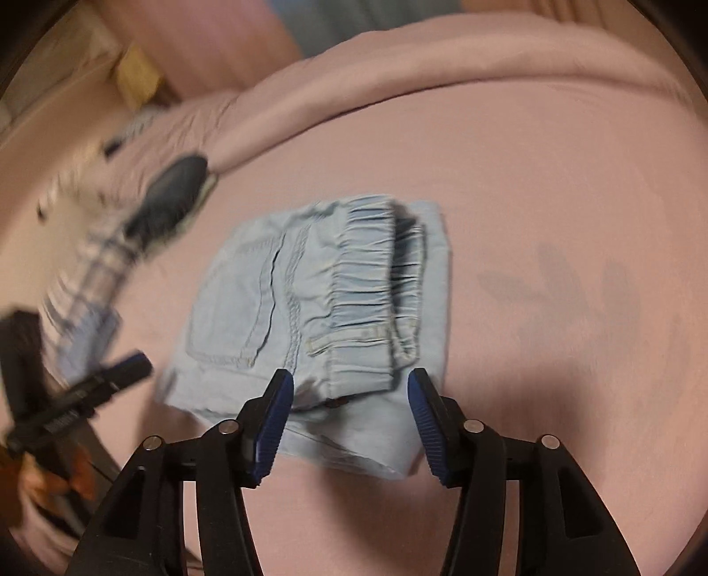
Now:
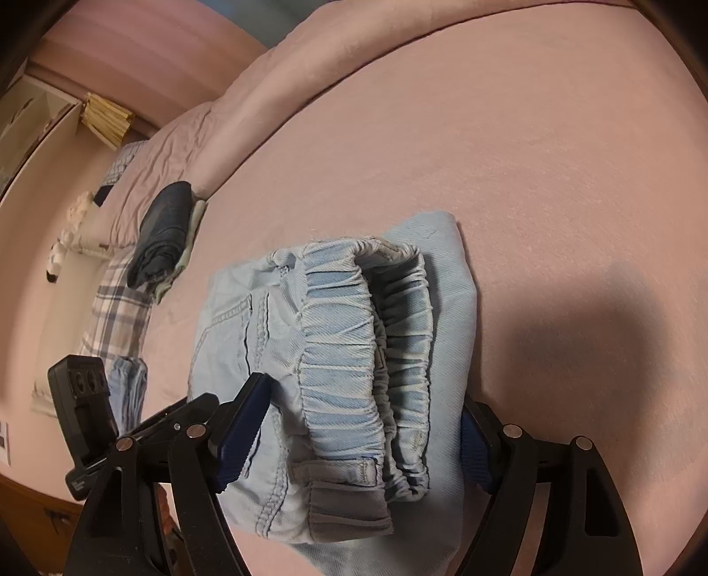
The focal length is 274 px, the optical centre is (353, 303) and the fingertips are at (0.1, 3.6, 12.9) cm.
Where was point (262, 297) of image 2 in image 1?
[301, 230]
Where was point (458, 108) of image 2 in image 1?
[461, 147]
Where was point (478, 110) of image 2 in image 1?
[474, 151]
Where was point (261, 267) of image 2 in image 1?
[302, 212]
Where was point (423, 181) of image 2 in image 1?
[427, 188]
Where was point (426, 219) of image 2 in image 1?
[423, 204]
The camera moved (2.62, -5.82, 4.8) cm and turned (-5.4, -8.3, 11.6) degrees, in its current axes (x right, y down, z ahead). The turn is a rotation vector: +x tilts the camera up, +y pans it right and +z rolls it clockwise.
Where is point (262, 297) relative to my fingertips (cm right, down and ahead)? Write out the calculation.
Same point in image 1: (301, 230)
Lens distortion: small
Corrected for the turn = (301, 230) rotated by (5.4, 8.3, -11.6) degrees = (324, 212)
Parallax in y = 212 - 297 = -85 px
Pixels from centre = 212 - 303 = -91 px
Depth = (focal length * move down - pixels from centre * move ahead) / parallax = (274 * (-5.82) - (-91) * 4.8) / (-85) = (-1594.68 - (-436.8)) / (-85) = -1157.88 / (-85) = 13.6 cm
Right of the camera: about -4.7 cm
Down from the camera: about -0.3 cm
From the fingertips = (right, down, depth) - fingertips = (-4.7, -0.3, 13.6) - (0.1, 3.6, 12.9) = (-4.8, -3.9, 0.7) cm
Between the fingers? no
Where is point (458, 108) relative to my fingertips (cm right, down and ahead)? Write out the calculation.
Same point in image 1: (461, 147)
Lens distortion: large, but it mostly cancels out here
Corrected for the turn = (461, 147) rotated by (5.4, 8.3, -11.6) degrees = (477, 73)
Parallax in y = 73 - 108 = -35 px
Pixels from centre = 73 - 303 = -230 px
Depth = (focal length * move down - pixels from centre * move ahead) / parallax = (274 * (-5.82) - (-230) * 4.8) / (-35) = (-1594.68 - (-1104)) / (-35) = -490.68 / (-35) = 14.0 cm
Right of the camera: about 7.1 cm
Down from the camera: about -13.1 cm
From the fingertips = (right, down, depth) - fingertips = (7.1, -13.1, 14.0) - (0.1, 3.6, 12.9) = (7.0, -16.7, 1.1) cm
Between the fingers? no
